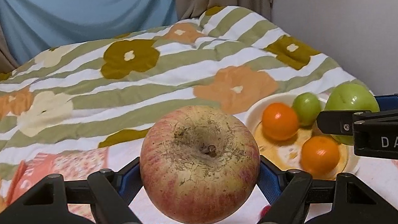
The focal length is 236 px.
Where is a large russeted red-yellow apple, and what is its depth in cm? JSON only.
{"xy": [200, 165], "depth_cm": 10.9}
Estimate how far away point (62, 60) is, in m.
1.00
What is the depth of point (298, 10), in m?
1.20
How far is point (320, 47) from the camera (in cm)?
114.6
